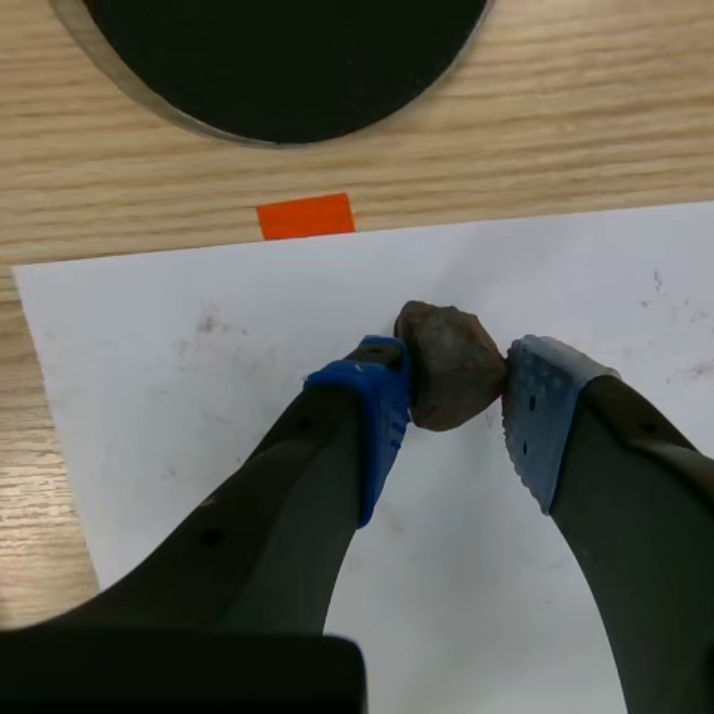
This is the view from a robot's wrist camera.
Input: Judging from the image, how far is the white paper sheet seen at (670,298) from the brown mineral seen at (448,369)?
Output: Roughly 0.052 m.
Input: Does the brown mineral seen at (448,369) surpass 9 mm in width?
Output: Yes.
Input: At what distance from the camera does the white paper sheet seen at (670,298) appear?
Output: Roughly 0.130 m.
